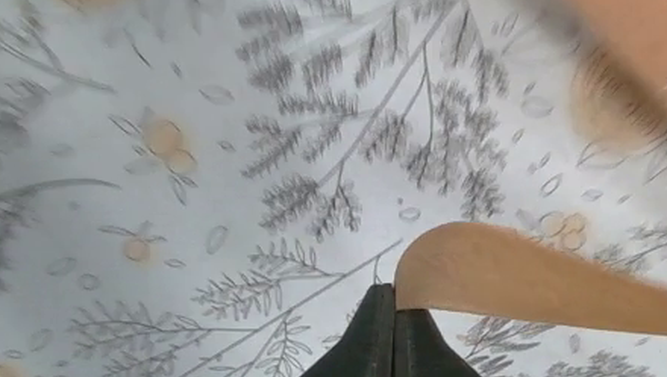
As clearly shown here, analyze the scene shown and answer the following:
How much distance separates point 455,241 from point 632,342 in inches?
3.13

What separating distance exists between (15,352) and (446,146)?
179 mm

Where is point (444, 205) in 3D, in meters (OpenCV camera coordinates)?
(0.039, 0.006, 0.225)

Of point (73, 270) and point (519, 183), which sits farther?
point (73, 270)

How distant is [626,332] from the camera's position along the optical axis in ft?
0.75

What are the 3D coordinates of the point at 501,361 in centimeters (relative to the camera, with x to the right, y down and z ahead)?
(6.3, 6.5, 23.8)

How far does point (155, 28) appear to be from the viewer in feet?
0.72

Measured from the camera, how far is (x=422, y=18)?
0.690 feet

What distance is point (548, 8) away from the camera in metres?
0.20

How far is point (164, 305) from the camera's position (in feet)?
0.80

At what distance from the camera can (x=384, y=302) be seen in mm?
129

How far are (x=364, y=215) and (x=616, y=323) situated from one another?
0.10 m

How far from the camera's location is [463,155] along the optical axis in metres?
0.22

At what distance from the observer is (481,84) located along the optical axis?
0.21m

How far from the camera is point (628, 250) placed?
22.2cm

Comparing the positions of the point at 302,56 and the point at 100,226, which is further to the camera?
the point at 100,226

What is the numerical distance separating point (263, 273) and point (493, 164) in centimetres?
9.1

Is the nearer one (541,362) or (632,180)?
(632,180)

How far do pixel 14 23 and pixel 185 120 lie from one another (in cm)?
6.1

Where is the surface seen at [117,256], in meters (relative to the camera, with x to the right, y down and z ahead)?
(-0.076, 0.025, 0.242)

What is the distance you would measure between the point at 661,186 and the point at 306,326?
13.6 cm
